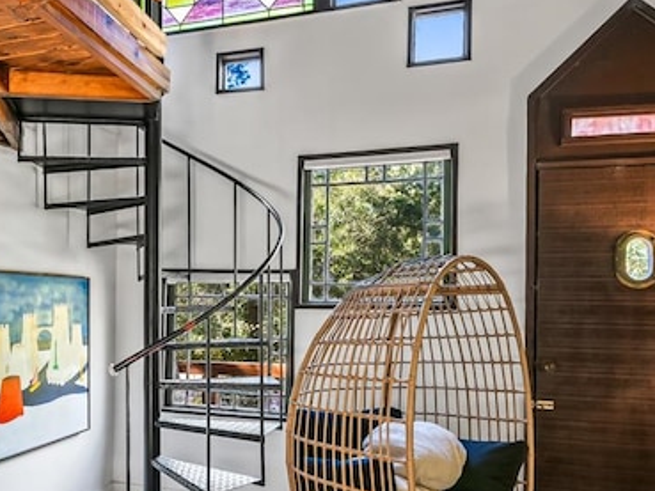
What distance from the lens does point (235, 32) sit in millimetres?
4146

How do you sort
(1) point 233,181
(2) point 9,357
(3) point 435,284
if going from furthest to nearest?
(1) point 233,181 → (2) point 9,357 → (3) point 435,284

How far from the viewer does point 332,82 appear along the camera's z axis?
12.9ft

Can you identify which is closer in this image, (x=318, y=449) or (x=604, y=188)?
(x=318, y=449)

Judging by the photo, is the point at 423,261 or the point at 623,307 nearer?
the point at 423,261

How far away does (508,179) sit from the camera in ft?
11.7

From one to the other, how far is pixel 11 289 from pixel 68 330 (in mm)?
547

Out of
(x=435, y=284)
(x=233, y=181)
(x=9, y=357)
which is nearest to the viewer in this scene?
(x=435, y=284)

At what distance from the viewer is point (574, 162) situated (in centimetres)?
350

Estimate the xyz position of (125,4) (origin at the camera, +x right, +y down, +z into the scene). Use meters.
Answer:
(-0.80, -0.94, 2.22)

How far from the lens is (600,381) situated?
330cm

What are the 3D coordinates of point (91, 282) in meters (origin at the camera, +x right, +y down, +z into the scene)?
(-1.67, 0.27, 3.74)

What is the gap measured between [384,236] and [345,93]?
39.9 inches

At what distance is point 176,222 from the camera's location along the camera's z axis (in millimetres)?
4043

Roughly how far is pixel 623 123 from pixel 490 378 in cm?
171

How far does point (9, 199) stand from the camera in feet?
10.1

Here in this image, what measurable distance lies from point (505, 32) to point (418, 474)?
279cm

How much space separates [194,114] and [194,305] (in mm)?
1453

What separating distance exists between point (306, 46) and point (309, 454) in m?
2.75

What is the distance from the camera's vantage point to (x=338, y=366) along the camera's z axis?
2478 millimetres

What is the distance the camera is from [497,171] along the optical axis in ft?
11.8

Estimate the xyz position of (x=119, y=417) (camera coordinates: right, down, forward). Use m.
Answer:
(-1.61, 1.34, 4.02)

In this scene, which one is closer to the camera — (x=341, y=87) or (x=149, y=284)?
(x=149, y=284)
